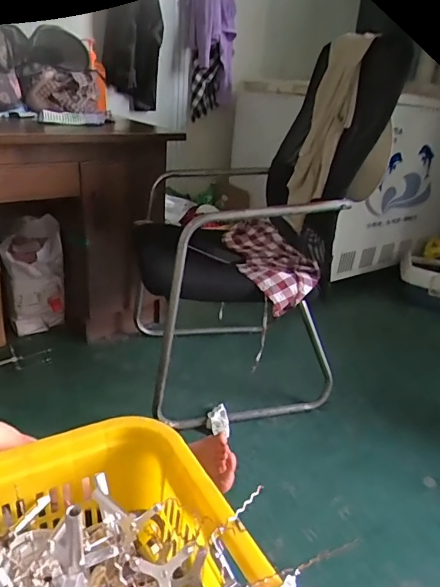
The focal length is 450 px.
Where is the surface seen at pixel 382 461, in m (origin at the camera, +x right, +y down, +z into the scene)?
(0.426, 0.440, 1.187)

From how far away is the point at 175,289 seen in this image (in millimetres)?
1111

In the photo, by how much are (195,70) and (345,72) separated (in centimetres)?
120.9

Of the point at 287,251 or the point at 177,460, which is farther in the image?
the point at 287,251

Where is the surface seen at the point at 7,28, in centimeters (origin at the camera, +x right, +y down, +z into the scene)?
(-77.0, -95.9, 164.0)

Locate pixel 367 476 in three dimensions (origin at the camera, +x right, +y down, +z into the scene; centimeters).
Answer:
(36.9, 45.8, 113.5)

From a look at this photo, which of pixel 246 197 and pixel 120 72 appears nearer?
pixel 120 72

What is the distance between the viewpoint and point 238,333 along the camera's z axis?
1746mm

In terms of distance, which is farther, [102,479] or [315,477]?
[315,477]

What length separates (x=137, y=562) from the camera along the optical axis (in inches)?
20.70

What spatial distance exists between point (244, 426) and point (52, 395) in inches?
23.03

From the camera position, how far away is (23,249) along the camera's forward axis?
5.362ft

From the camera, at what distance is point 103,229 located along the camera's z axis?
1.540 meters

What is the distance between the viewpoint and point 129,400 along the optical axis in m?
1.315

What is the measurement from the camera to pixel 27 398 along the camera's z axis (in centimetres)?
135.4

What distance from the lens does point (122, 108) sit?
2208mm

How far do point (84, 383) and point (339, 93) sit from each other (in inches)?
47.73

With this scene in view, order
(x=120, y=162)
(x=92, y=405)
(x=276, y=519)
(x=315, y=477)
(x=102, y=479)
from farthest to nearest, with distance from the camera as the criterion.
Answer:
(x=120, y=162) → (x=92, y=405) → (x=315, y=477) → (x=276, y=519) → (x=102, y=479)

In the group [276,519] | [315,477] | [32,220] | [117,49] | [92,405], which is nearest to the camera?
[276,519]

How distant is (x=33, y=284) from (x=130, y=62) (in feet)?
3.584

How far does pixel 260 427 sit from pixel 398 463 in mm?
370

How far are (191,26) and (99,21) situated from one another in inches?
20.70

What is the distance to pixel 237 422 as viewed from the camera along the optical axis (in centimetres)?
126.7
